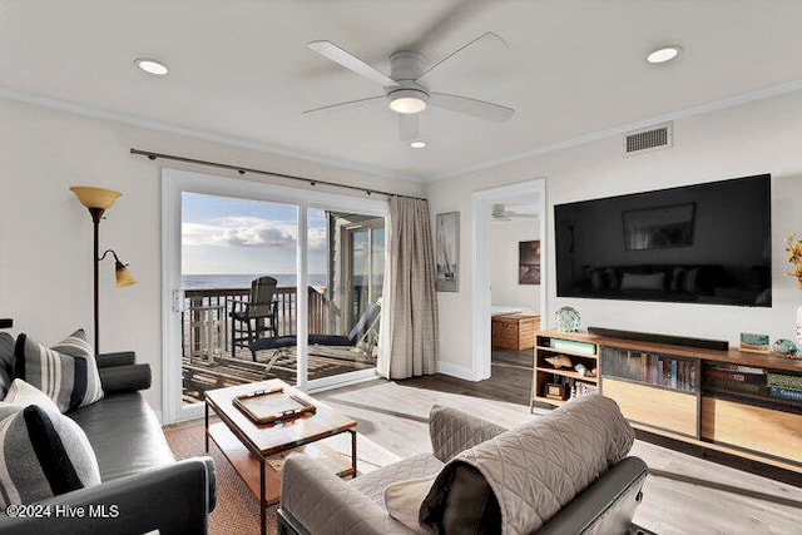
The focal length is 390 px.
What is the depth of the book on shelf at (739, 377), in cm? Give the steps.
Endpoints: (704, 375), (766, 377)
Actual size ~ 39.1 cm
Size in the image = sqrt((766 - 704)**2 + (377 - 375)**2) = 62 px
Distance = focal length * actual size / size in the image = 390 * 39.1 / 62 = 246.0 cm
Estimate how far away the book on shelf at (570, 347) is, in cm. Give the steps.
Endpoints: (549, 344), (596, 350)
Actual size ~ 38.6 cm
Size in the image = sqrt((596 - 549)**2 + (350 - 344)**2) = 47 px
Distance = focal length * actual size / size in the image = 390 * 38.6 / 47 = 320.3 cm
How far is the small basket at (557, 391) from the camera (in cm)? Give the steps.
Endpoints: (544, 392), (567, 392)
Actual size ~ 20.2 cm
Size in the image = 567 - 544 = 23 px
Distance = focal length * actual size / size in the image = 390 * 20.2 / 23 = 342.5 cm
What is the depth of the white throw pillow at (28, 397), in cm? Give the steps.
Endpoints: (2, 401), (61, 412)
Actual size ~ 26.2 cm
Size in the image = sqrt((61 - 2)**2 + (412 - 401)**2) = 60 px
Distance = focal length * actual size / size in the image = 390 * 26.2 / 60 = 170.3 cm
